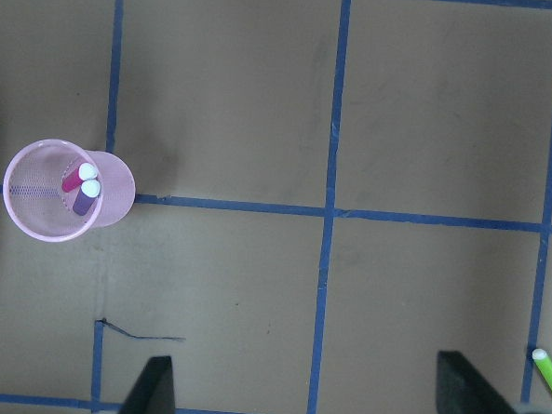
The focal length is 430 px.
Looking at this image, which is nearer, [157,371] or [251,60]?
[157,371]

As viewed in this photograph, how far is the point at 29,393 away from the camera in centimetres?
48.8

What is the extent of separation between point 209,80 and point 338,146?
15.7 centimetres

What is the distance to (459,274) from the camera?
0.480 m

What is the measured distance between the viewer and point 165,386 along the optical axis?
0.442ft

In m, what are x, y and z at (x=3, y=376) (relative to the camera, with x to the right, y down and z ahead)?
(-0.311, 0.193, 0.487)

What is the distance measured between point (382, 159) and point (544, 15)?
233 millimetres

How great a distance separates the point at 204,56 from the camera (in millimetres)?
466

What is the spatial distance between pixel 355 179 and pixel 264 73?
0.152 m

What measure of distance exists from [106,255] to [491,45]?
480mm

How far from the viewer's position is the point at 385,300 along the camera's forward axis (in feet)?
1.580

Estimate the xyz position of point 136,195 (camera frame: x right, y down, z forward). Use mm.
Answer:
(-154, -12, 475)

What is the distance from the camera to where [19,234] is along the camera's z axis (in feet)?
1.566

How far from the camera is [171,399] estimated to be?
0.144 meters

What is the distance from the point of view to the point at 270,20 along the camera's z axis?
0.464 metres

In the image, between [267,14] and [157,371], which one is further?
[267,14]

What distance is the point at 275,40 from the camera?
46.5cm

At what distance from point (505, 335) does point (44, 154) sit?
1.699ft

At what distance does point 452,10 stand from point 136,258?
17.28 inches

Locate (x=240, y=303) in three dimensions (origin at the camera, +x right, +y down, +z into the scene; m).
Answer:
(-0.040, 0.108, 0.482)
